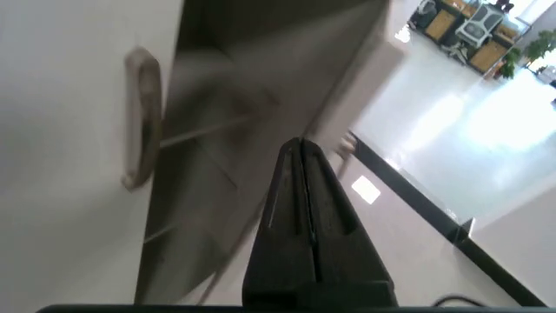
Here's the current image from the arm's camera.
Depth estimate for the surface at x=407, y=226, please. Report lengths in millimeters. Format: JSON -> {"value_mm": 1161}
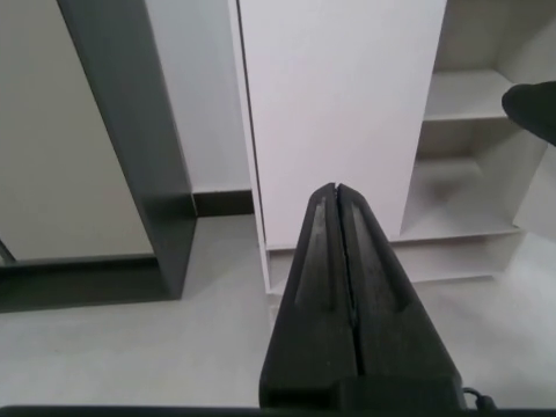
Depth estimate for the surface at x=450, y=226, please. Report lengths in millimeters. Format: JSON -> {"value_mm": 613}
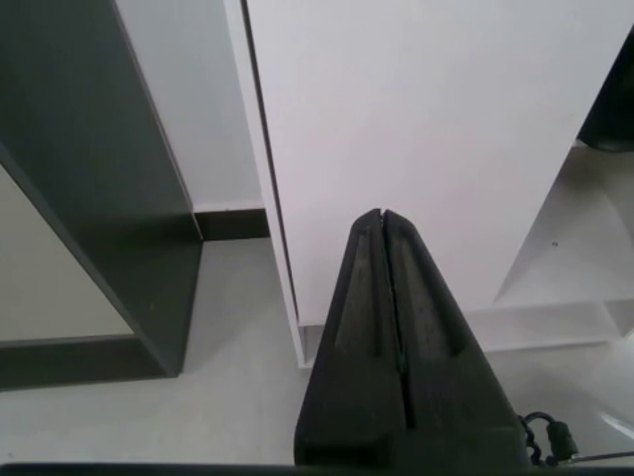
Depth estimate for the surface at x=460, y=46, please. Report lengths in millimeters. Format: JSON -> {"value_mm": 263}
